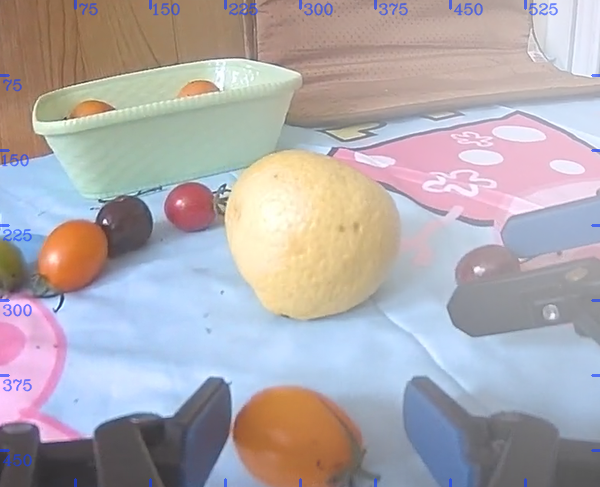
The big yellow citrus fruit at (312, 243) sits 19 cm from the camera.
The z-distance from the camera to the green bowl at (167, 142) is 33 cm.
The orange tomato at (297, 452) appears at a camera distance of 13 cm.
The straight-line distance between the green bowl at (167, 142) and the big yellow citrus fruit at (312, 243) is 17 cm.
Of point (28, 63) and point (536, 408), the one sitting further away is point (28, 63).
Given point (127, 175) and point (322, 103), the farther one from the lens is point (322, 103).
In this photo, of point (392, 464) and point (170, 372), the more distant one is point (170, 372).
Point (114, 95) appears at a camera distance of 45 cm.
